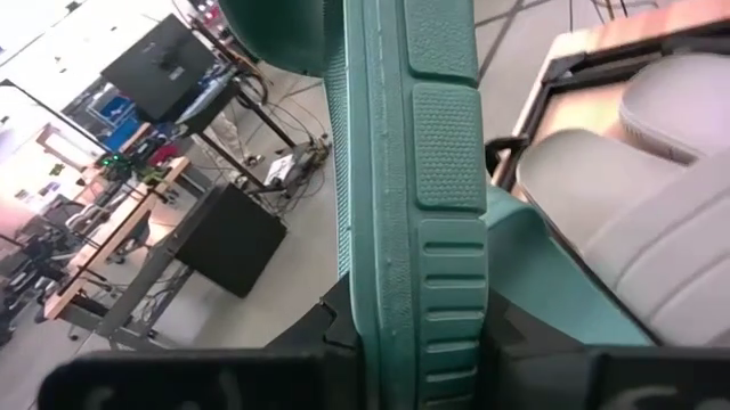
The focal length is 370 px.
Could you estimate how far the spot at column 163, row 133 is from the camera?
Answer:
2.791 m
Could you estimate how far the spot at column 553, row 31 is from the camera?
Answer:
2.338 m
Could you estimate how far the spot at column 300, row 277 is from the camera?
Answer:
2.272 m
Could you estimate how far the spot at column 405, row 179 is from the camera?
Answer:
0.067 m
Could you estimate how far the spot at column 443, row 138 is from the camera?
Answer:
0.069 m
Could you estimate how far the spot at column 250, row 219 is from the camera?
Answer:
2.518 m
